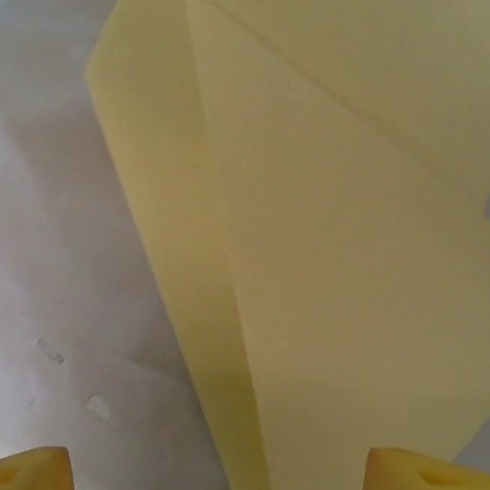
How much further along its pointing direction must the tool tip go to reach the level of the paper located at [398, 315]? 1.9 inches
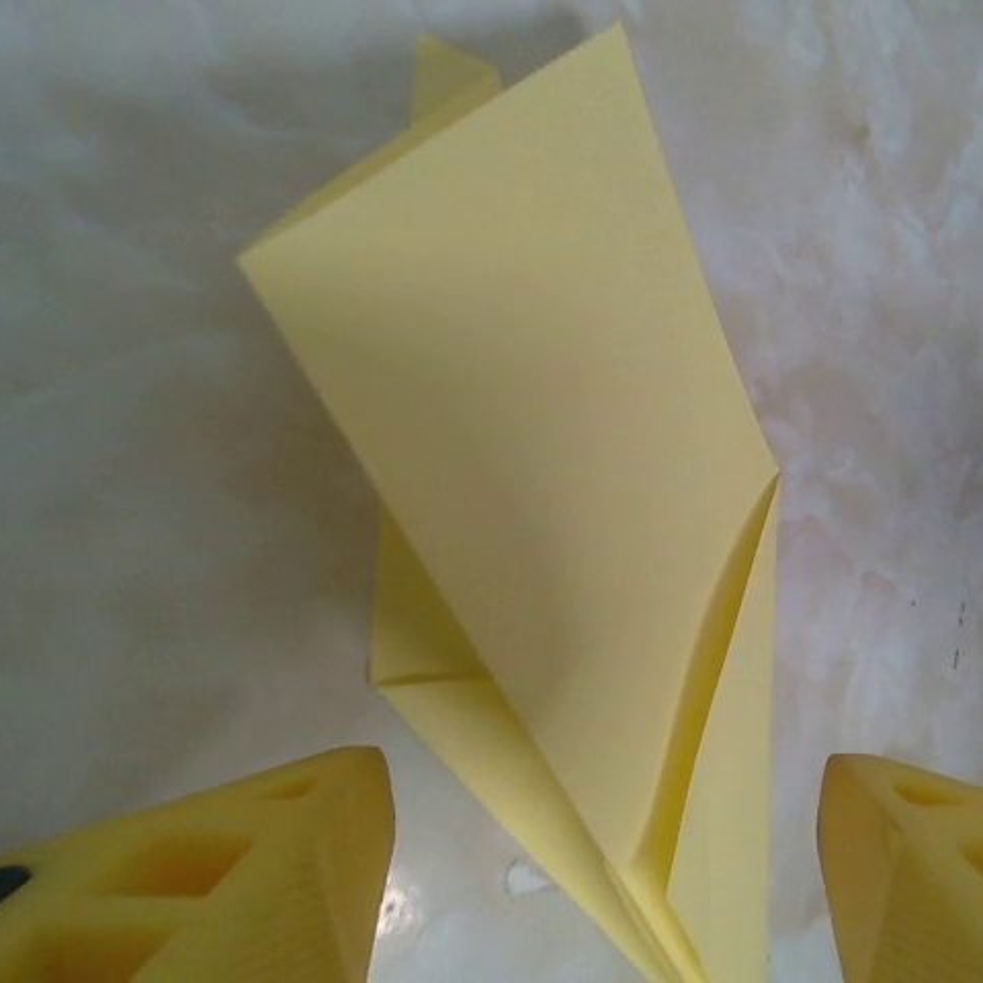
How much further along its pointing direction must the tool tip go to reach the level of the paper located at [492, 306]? 1.3 inches
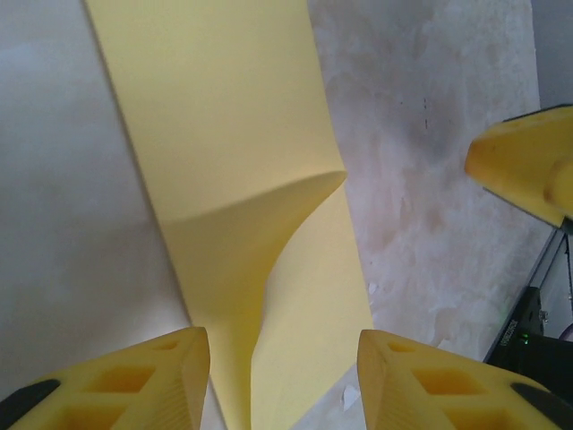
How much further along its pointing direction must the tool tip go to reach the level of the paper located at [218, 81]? 2.7 inches
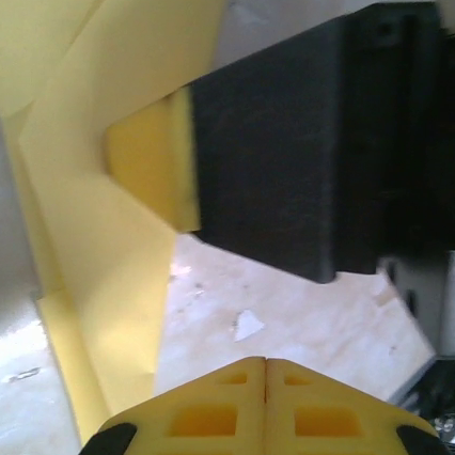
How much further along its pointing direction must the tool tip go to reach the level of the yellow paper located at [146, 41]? 2.6 inches
